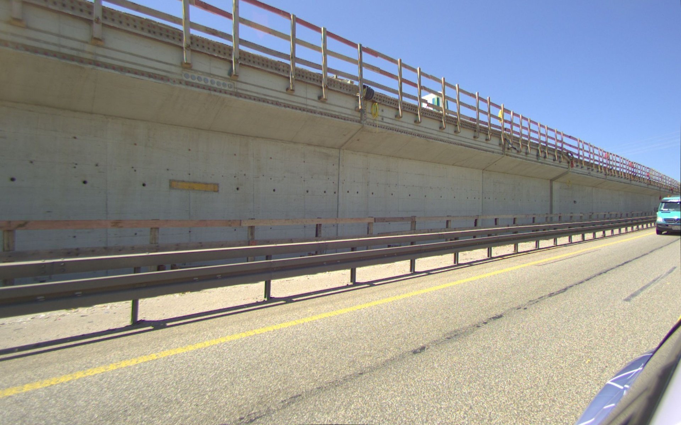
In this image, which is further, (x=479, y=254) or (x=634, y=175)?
(x=634, y=175)

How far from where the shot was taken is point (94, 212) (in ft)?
24.8

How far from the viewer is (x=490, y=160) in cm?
1786

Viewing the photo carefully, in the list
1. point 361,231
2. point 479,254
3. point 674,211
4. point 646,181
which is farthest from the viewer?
point 646,181

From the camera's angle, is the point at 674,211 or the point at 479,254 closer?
the point at 479,254

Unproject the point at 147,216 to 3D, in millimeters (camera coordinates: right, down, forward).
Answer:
(-4386, 174, 8192)

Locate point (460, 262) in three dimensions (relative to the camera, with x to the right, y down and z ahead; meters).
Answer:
(3.47, 1.46, 9.83)

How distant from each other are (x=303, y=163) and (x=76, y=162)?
5.78 metres

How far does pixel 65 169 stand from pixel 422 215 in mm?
10154

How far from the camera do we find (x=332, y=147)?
11.9 metres

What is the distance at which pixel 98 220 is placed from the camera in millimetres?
7580

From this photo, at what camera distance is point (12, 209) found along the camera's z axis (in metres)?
6.69

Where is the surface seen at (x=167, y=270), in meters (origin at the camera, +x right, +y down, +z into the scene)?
(-3.33, 1.18, 6.97)

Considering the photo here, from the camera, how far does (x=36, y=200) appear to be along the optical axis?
6.91 m

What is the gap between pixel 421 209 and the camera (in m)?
14.9

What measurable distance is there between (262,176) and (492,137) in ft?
39.3

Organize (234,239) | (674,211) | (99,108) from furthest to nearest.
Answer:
1. (674,211)
2. (234,239)
3. (99,108)

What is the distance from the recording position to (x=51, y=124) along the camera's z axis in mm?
7074

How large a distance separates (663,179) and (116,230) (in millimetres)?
64625

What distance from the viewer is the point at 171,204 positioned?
8.54m

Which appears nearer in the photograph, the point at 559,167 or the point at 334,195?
the point at 334,195

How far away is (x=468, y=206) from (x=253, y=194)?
11.6 m

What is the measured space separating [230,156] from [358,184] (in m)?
4.76
